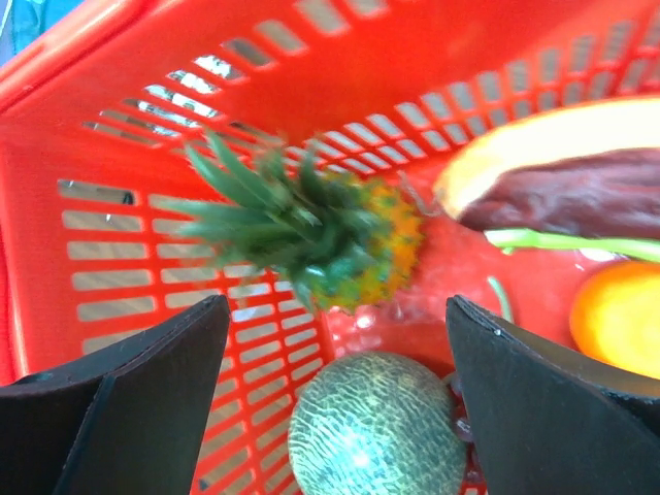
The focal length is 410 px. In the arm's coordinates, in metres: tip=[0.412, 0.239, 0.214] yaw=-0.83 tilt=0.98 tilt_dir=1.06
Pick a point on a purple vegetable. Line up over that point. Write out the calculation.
Purple vegetable: at (578, 197)
Going straight down, the gripper lands at: (439, 283)
Error right in the picture ≈ 0.092 m
Error up in the picture ≈ 0.055 m
Picture right, in the arm's axes = (cos(yaw), sin(yaw)) = (cos(-0.83), sin(-0.83)) = (0.675, -0.738)
Picture up, in the arm's axes = (-sin(yaw), cos(yaw)) = (0.738, 0.675)
Move = error right × picture right + error up × picture up = 0.092 × (0.675, -0.738) + 0.055 × (0.738, 0.675) = (0.103, -0.031) m
Goal = tip + move = (0.412, 0.239) + (0.103, -0.031) = (0.515, 0.208) m
Length of the move = √(0.103² + (-0.031)²) = 0.108 m
Lined up before the move (within 0.02 m)? 0.108 ≥ 0.02, so no
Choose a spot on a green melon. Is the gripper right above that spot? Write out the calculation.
Green melon: at (376, 427)
Going straight down, the gripper lands at: (439, 283)
Error right in the picture ≈ -0.014 m
Error up in the picture ≈ -0.078 m
Picture right, in the arm's axes = (cos(yaw), sin(yaw)) = (cos(-0.83), sin(-0.83)) = (0.675, -0.738)
Picture up, in the arm's axes = (-sin(yaw), cos(yaw)) = (0.738, 0.675)
Move = error right × picture right + error up × picture up = -0.014 × (0.675, -0.738) + (-0.078) × (0.738, 0.675) = (-0.067, -0.042) m
Goal = tip + move = (0.412, 0.239) + (-0.067, -0.042) = (0.345, 0.197) m
Length of the move = √((-0.067)² + (-0.042)²) = 0.079 m
Lined up (within 0.02 m)? 0.079 ≥ 0.02, so no
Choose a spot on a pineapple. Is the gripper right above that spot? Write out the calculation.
Pineapple: at (345, 240)
Going straight down, the gripper lands at: (439, 283)
Error right in the picture ≈ -0.033 m
Error up in the picture ≈ 0.029 m
Picture right, in the arm's axes = (cos(yaw), sin(yaw)) = (cos(-0.83), sin(-0.83)) = (0.675, -0.738)
Picture up, in the arm's axes = (-sin(yaw), cos(yaw)) = (0.738, 0.675)
Move = error right × picture right + error up × picture up = -0.033 × (0.675, -0.738) + 0.029 × (0.738, 0.675) = (-0.001, 0.044) m
Goal = tip + move = (0.412, 0.239) + (-0.001, 0.044) = (0.411, 0.283) m
Length of the move = √((-0.001)² + 0.044²) = 0.044 m
Lined up (within 0.02 m)? 0.044 ≥ 0.02, so no
